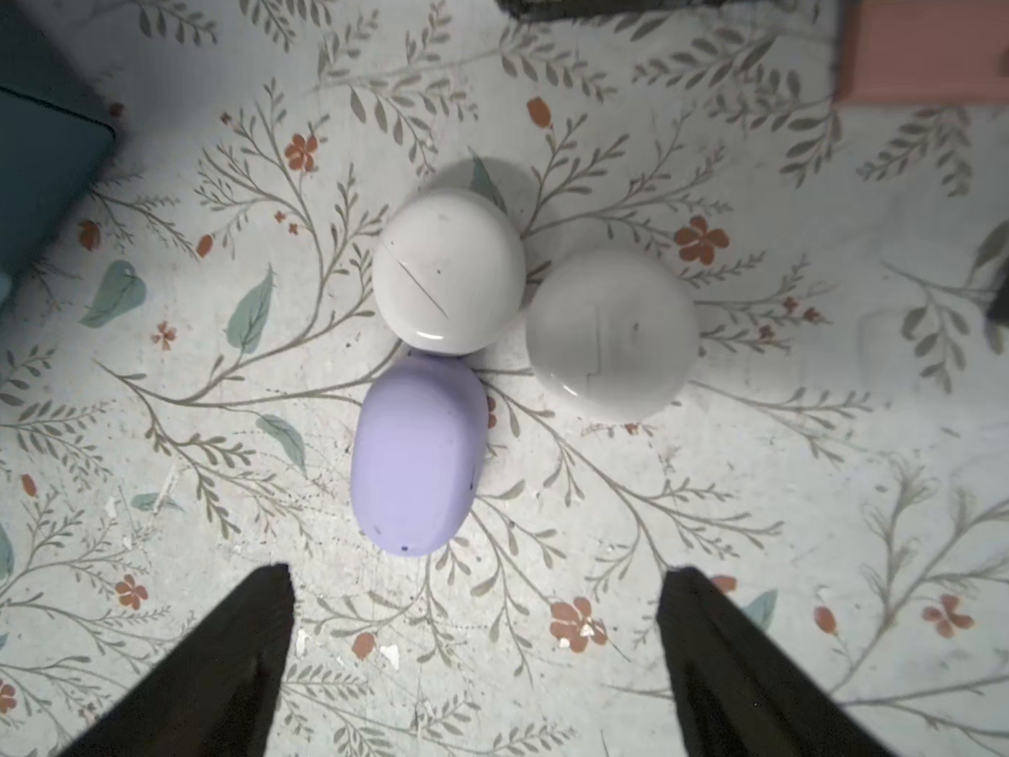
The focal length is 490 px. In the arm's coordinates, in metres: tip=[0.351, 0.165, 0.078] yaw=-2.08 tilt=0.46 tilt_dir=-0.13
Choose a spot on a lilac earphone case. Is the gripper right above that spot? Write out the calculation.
Lilac earphone case: at (419, 454)
Going straight down, the gripper lands at: (521, 466)
Error right in the image ≈ -0.028 m
Error up in the image ≈ 0.009 m
Image right, in the arm's axes = (cos(yaw), sin(yaw)) = (cos(-2.08), sin(-2.08)) = (-0.487, -0.873)
Image up, in the arm's axes = (-sin(yaw), cos(yaw)) = (0.873, -0.487)
Move = error right × image right + error up × image up = -0.028 × (-0.487, -0.873) + 0.009 × (0.873, -0.487) = (0.021, 0.020) m
Goal = tip + move = (0.351, 0.165) + (0.021, 0.020) = (0.372, 0.185) m
Distance to move = √(0.021² + 0.020²) = 0.029 m
Lined up (within 0.02 m)? 0.029 ≥ 0.02, so no
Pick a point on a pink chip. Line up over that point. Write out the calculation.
Pink chip: at (940, 45)
Going straight down, the gripper lands at: (521, 466)
Error right in the image ≈ 0.111 m
Error up in the image ≈ 0.117 m
Image right, in the arm's axes = (cos(yaw), sin(yaw)) = (cos(-2.08), sin(-2.08)) = (-0.487, -0.873)
Image up, in the arm's axes = (-sin(yaw), cos(yaw)) = (0.873, -0.487)
Move = error right × image right + error up × image up = 0.111 × (-0.487, -0.873) + 0.117 × (0.873, -0.487) = (0.048, -0.154) m
Goal = tip + move = (0.351, 0.165) + (0.048, -0.154) = (0.399, 0.011) m
Distance to move = √(0.048² + (-0.154)²) = 0.161 m
Lined up already (within 0.02 m)? 0.161 ≥ 0.02, so no
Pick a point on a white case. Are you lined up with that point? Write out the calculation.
White case: at (447, 271)
Going straight down, the gripper lands at: (521, 466)
Error right in the image ≈ -0.021 m
Error up in the image ≈ 0.060 m
Image right, in the arm's axes = (cos(yaw), sin(yaw)) = (cos(-2.08), sin(-2.08)) = (-0.487, -0.873)
Image up, in the arm's axes = (-sin(yaw), cos(yaw)) = (0.873, -0.487)
Move = error right × image right + error up × image up = -0.021 × (-0.487, -0.873) + 0.060 × (0.873, -0.487) = (0.063, -0.011) m
Goal = tip + move = (0.351, 0.165) + (0.063, -0.011) = (0.414, 0.154) m
Distance to move = √(0.063² + (-0.011)²) = 0.064 m
Lined up (within 0.02 m)? 0.064 ≥ 0.02, so no
